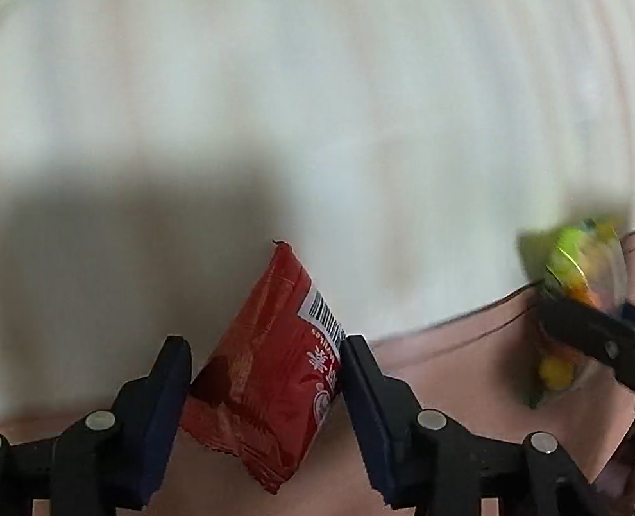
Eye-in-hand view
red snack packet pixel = (270, 371)
